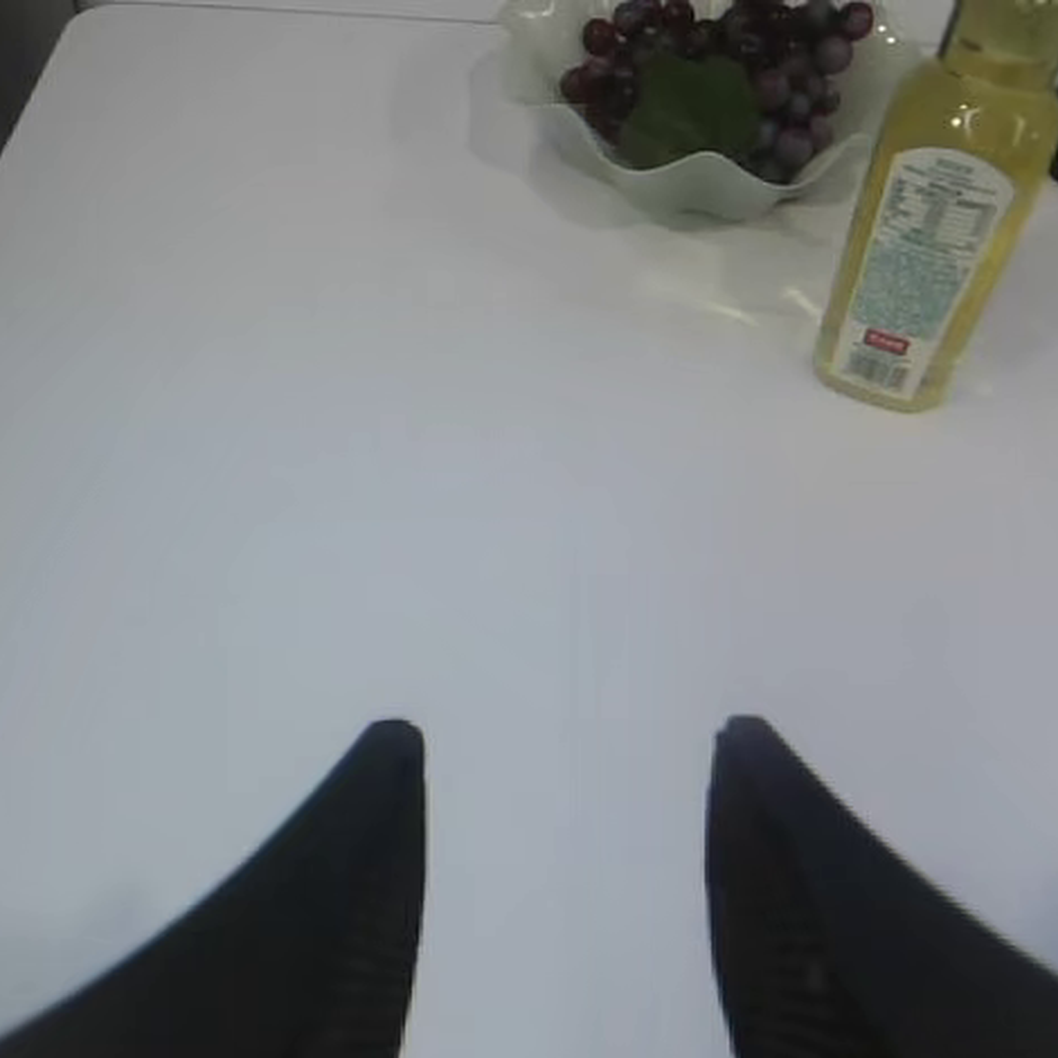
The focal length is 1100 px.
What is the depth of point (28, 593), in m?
0.409
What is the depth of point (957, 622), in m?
0.420
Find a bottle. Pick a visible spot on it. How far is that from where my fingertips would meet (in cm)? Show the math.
Where the fingertips would meet: at (567, 794), depth ≈ 12.0 cm
Bottle: at (942, 208), depth ≈ 40.8 cm
Ahead = object depth − fingertip depth = 40.8 − 12.0 = 28.8 cm
Right of the fingertips ≈ 14.2 cm
Down from the fingertips ≈ -14.0 cm
Straight-line distance = √(ahead² + right² + down²) = √(28.8² + 14.2² + (-14.0)²) = 35.0 cm
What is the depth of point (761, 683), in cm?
40.0
